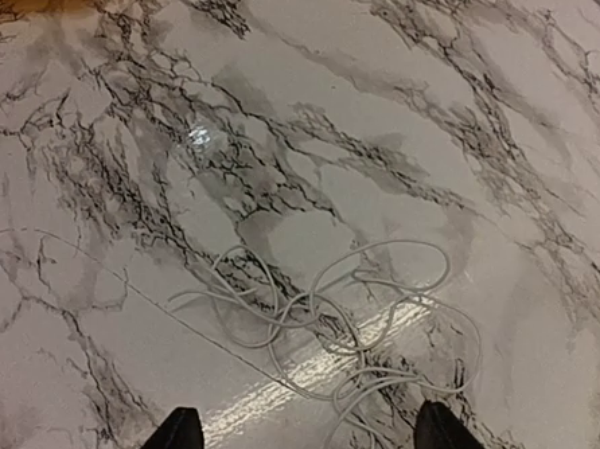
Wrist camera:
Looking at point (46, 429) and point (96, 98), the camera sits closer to point (46, 429).
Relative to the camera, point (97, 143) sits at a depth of 27.7 cm.
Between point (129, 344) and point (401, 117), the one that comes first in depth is point (129, 344).
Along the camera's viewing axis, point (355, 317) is 23.5 cm out.
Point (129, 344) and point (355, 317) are 11.9 cm apart.
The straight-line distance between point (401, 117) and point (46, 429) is 27.9 cm.
